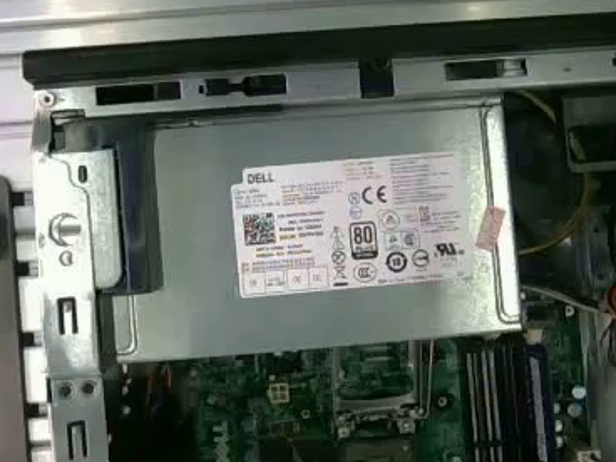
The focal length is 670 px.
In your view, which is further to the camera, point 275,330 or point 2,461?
point 2,461

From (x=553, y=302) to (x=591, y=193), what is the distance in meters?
0.070

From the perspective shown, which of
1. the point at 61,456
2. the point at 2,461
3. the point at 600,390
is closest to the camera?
the point at 61,456

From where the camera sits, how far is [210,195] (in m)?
0.218

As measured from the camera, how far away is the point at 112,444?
20.8 centimetres

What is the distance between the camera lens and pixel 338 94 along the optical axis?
0.214m

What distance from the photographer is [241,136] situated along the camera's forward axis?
21.9 cm

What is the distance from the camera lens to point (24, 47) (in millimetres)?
365

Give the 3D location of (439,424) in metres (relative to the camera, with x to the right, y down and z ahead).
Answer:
(0.070, 0.105, 0.369)

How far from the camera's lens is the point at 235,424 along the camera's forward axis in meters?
0.356

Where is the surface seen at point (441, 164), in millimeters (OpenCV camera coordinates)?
(44, -22, 226)

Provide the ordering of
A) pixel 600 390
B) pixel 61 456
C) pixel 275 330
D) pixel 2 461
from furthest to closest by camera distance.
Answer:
pixel 600 390
pixel 2 461
pixel 275 330
pixel 61 456

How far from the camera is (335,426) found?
1.182ft

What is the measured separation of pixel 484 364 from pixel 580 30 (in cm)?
20.0

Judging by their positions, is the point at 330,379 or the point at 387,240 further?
the point at 330,379

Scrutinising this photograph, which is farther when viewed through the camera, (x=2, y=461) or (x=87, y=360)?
(x=2, y=461)

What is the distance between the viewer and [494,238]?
0.749ft

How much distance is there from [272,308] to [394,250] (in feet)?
0.147

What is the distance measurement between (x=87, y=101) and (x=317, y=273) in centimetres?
9.3

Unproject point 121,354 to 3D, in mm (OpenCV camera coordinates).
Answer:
(-61, 40, 213)

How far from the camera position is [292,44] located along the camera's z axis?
0.209 metres

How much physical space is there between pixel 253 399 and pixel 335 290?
15.7 cm

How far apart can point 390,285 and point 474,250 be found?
0.031 meters
